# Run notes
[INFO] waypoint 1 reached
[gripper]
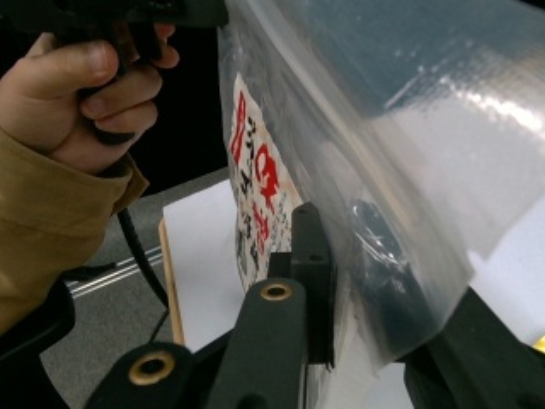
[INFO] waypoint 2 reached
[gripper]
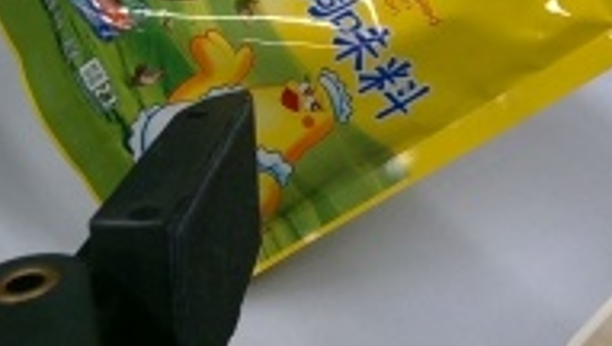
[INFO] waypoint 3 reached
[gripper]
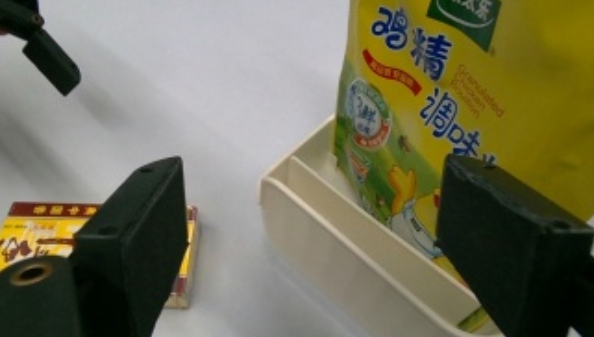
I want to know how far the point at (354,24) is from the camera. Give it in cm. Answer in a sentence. The camera is 21.3 cm from the point at (354,24).
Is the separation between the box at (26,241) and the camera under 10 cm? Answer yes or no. No
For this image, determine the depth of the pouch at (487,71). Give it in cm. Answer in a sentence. That's 14.5 cm.
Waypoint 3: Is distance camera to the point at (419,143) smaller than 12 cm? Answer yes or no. No
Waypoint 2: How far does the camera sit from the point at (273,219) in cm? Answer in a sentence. It's 25.1 cm away.
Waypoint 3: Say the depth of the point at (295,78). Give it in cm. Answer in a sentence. It's roughly 37.8 cm from the lens.
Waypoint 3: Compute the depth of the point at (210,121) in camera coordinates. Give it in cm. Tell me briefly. Roughly 33.8 cm.
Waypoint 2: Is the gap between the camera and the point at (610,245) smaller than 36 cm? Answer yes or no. Yes
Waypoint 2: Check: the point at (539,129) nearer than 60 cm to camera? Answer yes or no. Yes
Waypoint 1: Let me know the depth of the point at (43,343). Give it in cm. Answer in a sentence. It's roughly 36.6 cm from the lens.
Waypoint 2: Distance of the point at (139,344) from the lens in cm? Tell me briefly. Roughly 7.4 cm.
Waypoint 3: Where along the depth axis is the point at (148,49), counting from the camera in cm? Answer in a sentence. The camera is 38.8 cm from the point at (148,49).
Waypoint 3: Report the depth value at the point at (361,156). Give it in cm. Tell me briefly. Depth: 24.4 cm.
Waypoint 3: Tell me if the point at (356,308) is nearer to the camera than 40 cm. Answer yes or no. Yes
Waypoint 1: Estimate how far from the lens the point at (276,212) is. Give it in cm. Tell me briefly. Approximately 14.8 cm.
